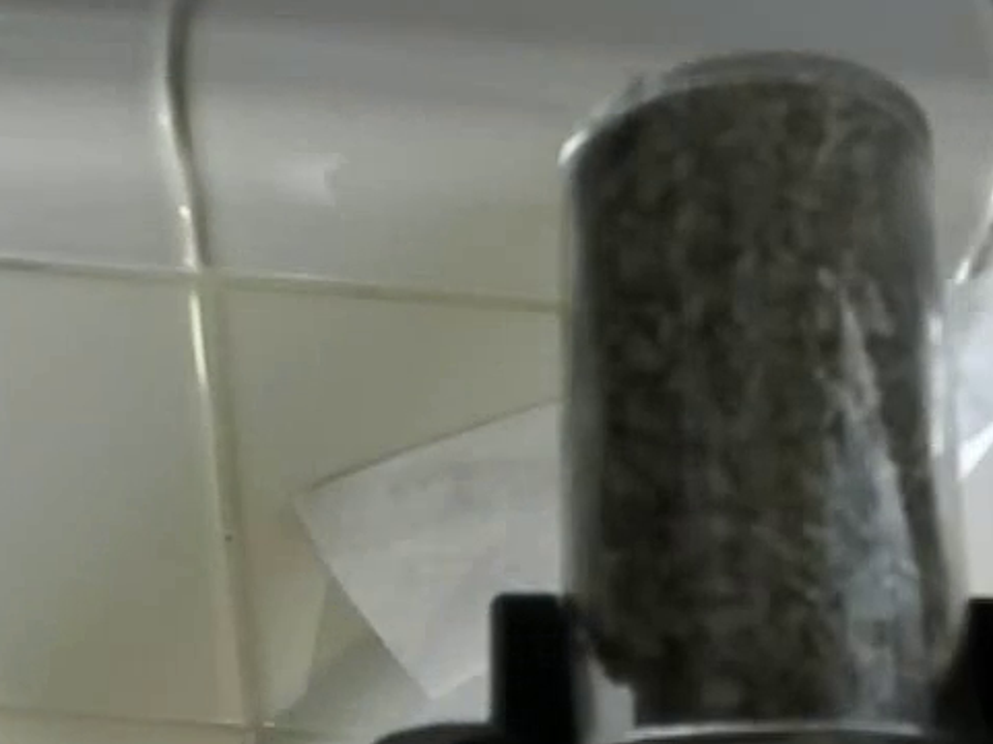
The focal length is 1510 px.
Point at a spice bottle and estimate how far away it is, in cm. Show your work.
Position in the image: (762, 404)
Edges: (562, 393), (944, 389)
Size in the image = sqrt((944 - 562)^2 + (393 - 389)^2) = 382 px
True size ≈ 3.7 cm
Distance = focal length * true size / size in the image = 1510 * 3.7 / 382 = 14.6 cm
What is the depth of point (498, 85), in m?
0.281
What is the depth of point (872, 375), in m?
0.141
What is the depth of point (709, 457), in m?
0.139
